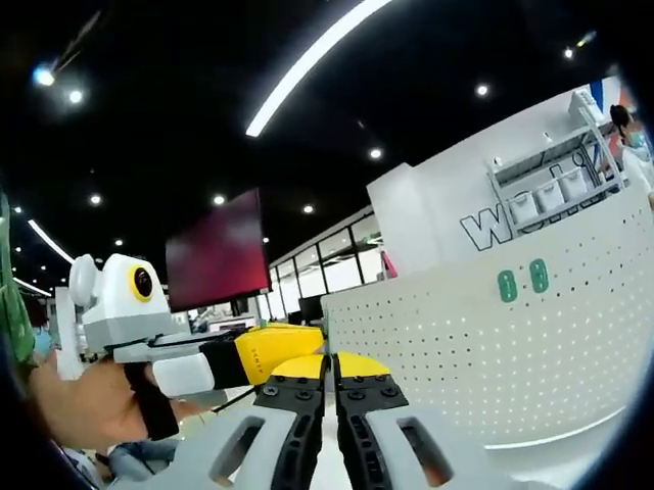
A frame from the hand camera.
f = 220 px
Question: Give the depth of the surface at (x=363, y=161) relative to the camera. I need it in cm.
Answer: 306.8 cm.

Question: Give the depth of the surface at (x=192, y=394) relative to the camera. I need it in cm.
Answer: 7.6 cm.

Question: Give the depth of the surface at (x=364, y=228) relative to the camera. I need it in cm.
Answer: 409.4 cm.

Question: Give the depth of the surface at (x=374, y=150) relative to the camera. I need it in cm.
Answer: 241.4 cm.

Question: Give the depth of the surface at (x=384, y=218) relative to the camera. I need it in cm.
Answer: 288.6 cm.

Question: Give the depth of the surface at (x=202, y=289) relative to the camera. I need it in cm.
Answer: 70.3 cm.

